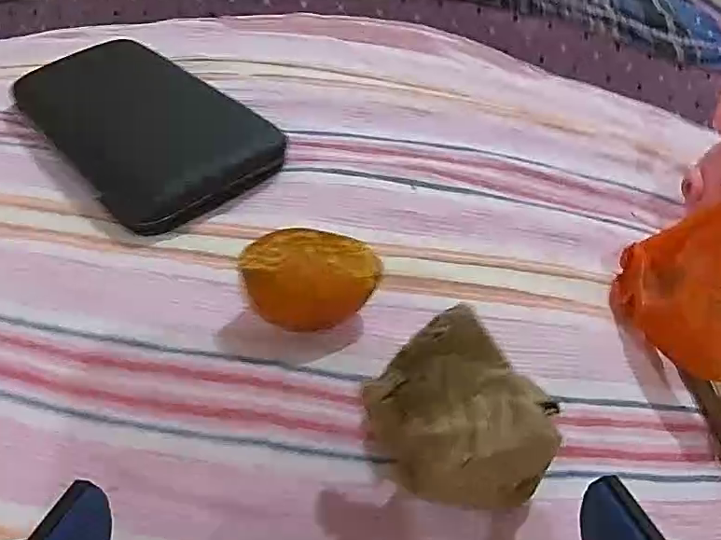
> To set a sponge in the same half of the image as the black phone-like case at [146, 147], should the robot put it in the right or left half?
left
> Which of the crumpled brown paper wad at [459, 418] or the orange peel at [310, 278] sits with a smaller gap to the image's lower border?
the crumpled brown paper wad
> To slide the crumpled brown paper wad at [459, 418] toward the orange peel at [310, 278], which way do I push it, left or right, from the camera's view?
left
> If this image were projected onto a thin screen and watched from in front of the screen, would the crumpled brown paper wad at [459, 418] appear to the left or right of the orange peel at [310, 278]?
right
